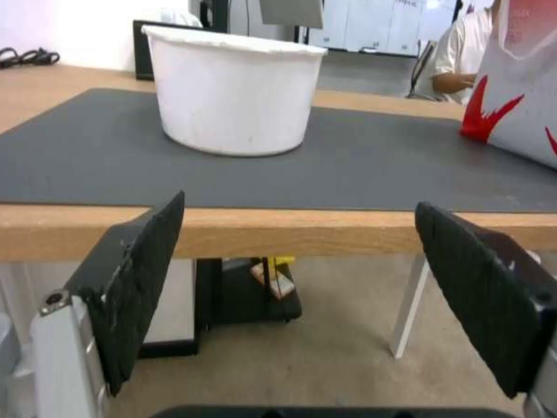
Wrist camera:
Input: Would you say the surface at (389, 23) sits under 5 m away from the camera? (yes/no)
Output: Yes
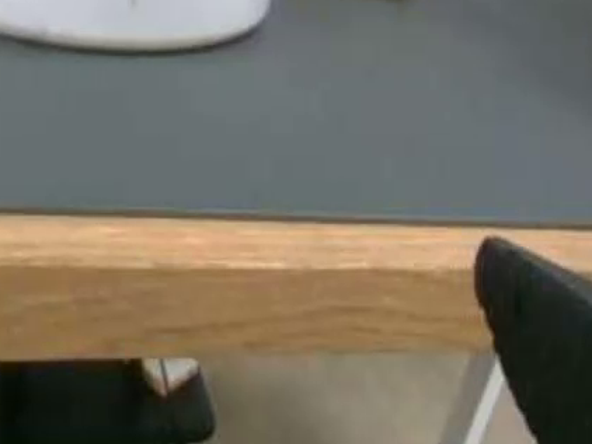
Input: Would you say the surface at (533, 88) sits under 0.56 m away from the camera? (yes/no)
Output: Yes
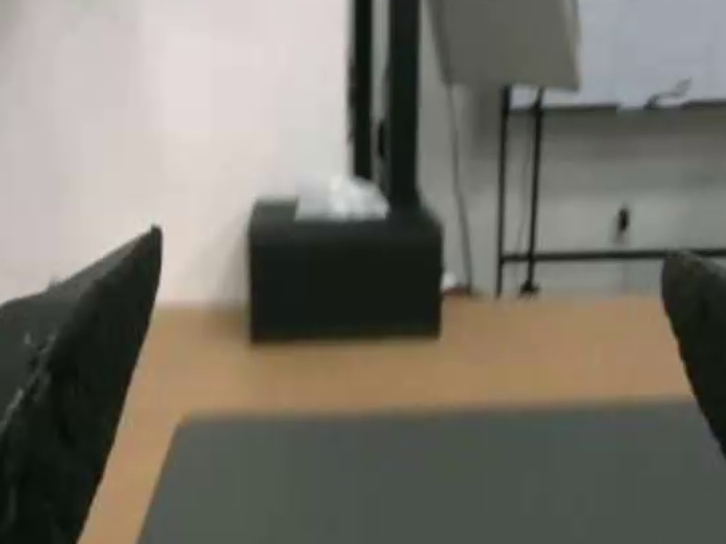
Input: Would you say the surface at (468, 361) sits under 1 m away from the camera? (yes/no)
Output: Yes
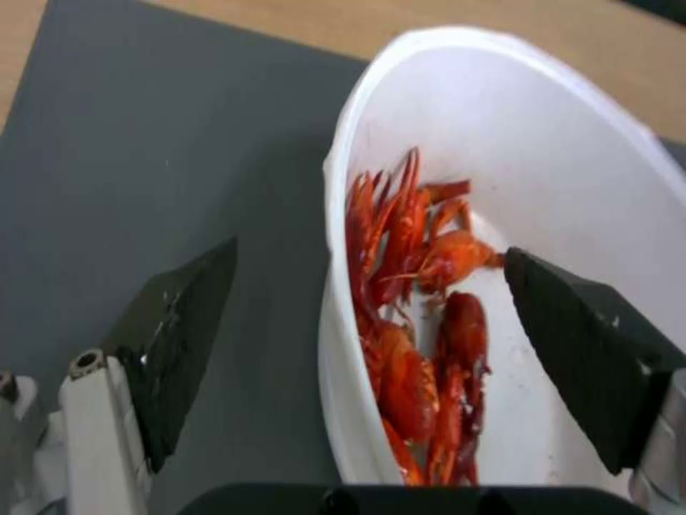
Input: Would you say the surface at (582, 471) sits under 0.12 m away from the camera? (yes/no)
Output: No
